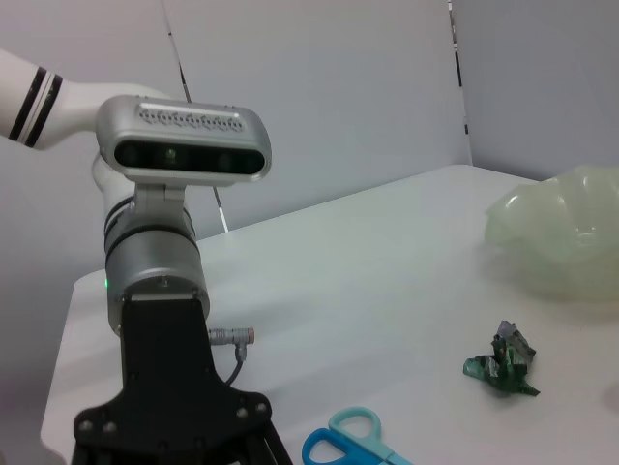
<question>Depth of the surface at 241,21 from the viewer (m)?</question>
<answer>0.795 m</answer>
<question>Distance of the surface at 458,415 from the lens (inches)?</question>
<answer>14.2 in</answer>
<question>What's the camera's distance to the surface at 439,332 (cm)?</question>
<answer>45.7 cm</answer>
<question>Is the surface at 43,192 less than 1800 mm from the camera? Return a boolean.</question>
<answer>true</answer>
